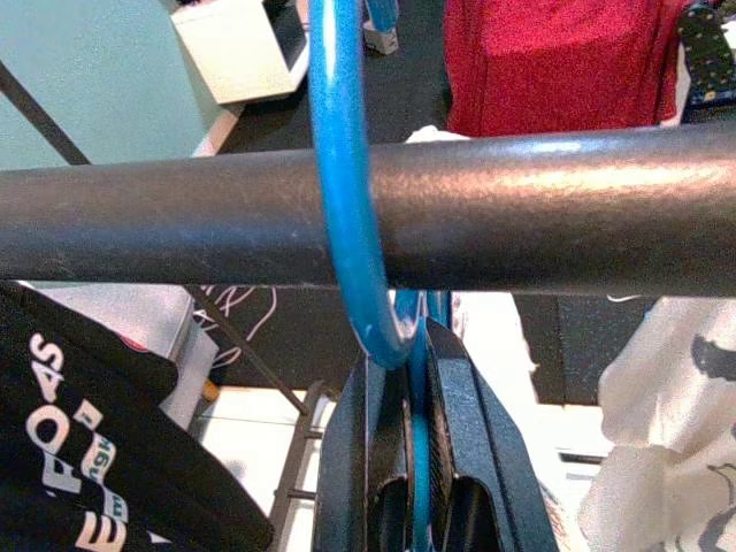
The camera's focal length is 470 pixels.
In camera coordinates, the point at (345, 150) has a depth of 6.2 centimeters.
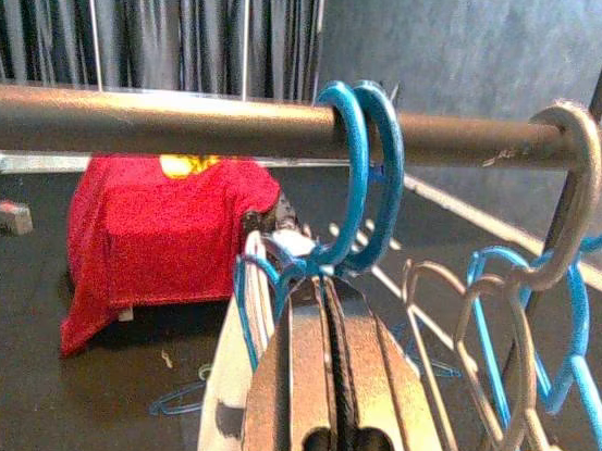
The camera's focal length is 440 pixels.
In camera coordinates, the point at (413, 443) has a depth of 6.7 centimeters.
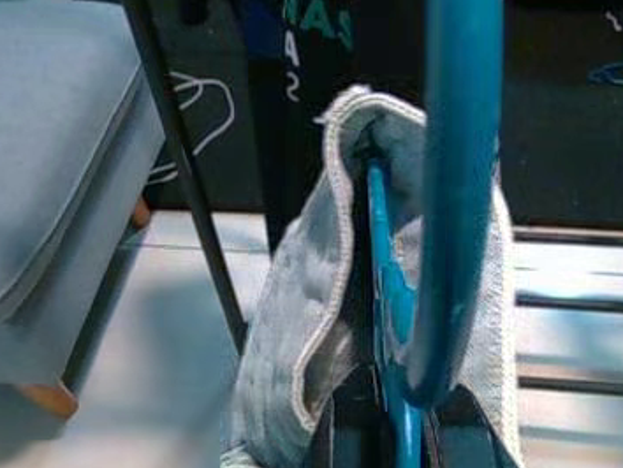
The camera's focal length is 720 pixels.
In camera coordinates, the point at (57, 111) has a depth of 83.0 centimeters.
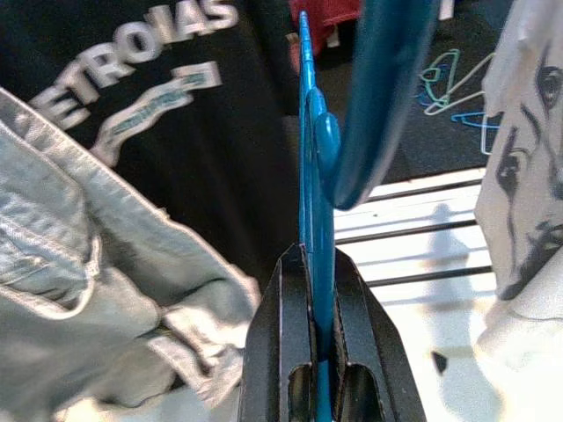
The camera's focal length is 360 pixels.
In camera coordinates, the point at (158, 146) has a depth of 37.2 centimeters.
